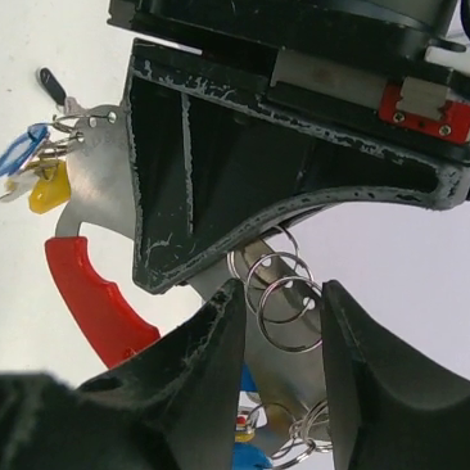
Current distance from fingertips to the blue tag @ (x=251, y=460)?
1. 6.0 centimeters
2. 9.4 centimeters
1
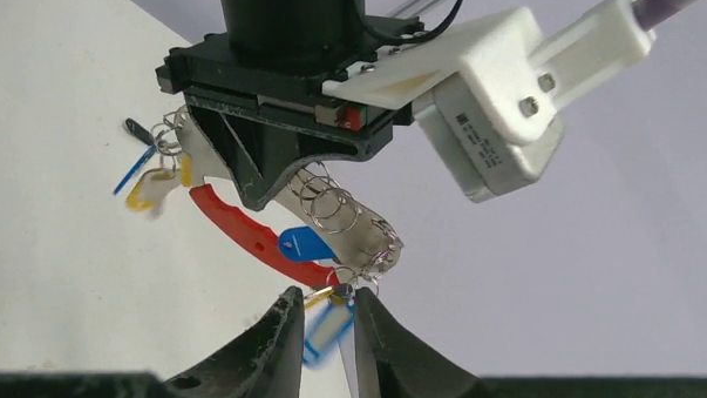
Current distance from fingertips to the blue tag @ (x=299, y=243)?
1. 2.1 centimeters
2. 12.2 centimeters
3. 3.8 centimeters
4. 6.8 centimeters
2
